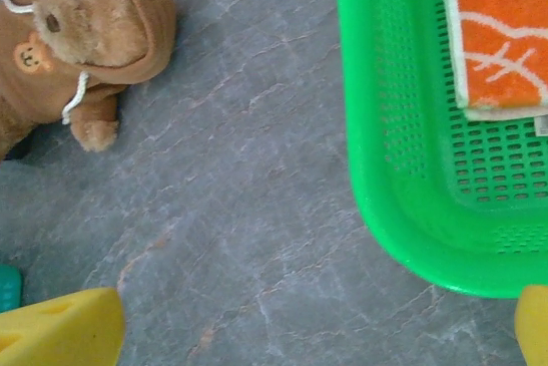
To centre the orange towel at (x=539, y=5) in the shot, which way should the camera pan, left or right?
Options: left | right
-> right
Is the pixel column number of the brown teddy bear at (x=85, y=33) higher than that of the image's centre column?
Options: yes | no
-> no
